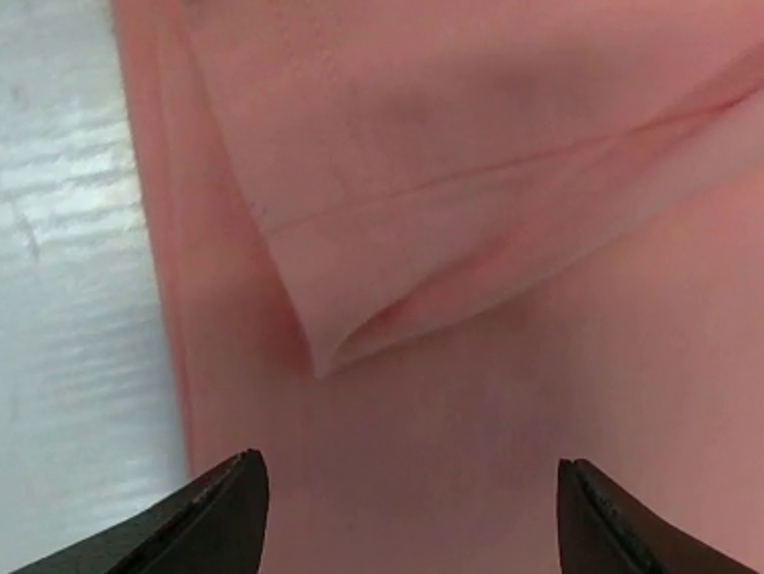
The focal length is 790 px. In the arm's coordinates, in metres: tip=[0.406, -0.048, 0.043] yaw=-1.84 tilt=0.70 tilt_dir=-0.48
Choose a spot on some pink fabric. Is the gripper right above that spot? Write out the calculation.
Pink fabric: pixel (453, 87)
Going straight down, the gripper lands at: (390, 427)
Gap right in the picture ~ 0.012 m
Gap up in the picture ~ 0.074 m
Picture right, in the arm's axes = (cos(yaw), sin(yaw)) = (cos(-1.84), sin(-1.84)) = (-0.266, -0.964)
Picture up, in the arm's axes = (-sin(yaw), cos(yaw)) = (0.964, -0.266)
Move = gap right * picture right + gap up * picture up = 0.012 * (-0.266, -0.964) + 0.074 * (0.964, -0.266) = (0.068, -0.031) m
Target = tip + move = (0.406, -0.048) + (0.068, -0.031) = (0.474, -0.079) m
Length of the move = sqrt(0.068**2 + (-0.031)**2) = 0.075 m
Lined up (within 0.02 m)? 0.075 >= 0.02, so no
